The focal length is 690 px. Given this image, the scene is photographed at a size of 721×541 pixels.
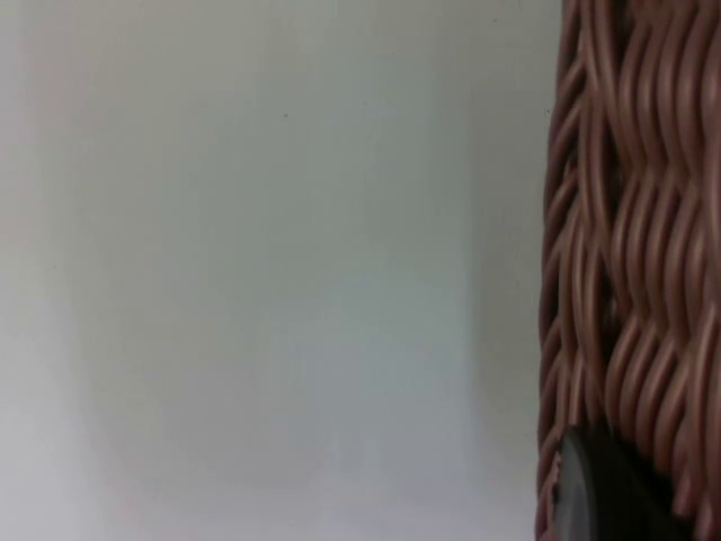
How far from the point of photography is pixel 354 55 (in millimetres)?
244

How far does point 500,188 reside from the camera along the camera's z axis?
0.28 metres

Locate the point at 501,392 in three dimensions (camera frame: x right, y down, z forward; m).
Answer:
(0.057, 0.046, 0.287)

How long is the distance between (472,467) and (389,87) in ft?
0.51

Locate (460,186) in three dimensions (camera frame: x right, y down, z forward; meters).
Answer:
(0.037, -0.037, 0.267)

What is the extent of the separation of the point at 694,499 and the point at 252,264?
0.534 feet

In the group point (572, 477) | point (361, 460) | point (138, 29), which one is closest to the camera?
point (572, 477)

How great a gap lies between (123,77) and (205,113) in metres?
0.03

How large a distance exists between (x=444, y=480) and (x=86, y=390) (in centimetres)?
14.2

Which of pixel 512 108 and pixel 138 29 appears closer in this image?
pixel 138 29

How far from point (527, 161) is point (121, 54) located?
15.4 cm

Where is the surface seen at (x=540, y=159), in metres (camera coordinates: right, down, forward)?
(0.070, -0.049, 0.277)

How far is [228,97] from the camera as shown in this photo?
0.23m

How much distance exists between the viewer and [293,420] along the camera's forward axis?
0.25 metres

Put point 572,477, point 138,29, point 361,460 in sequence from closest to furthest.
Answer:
point 572,477, point 138,29, point 361,460

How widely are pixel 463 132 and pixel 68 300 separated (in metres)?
0.15

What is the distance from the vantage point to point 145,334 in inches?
9.03

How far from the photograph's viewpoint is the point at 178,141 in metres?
0.23

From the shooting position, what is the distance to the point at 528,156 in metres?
0.28

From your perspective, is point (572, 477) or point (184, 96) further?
point (184, 96)

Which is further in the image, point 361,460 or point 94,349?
point 361,460

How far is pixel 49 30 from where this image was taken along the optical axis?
208mm

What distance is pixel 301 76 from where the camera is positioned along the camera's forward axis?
0.24 meters
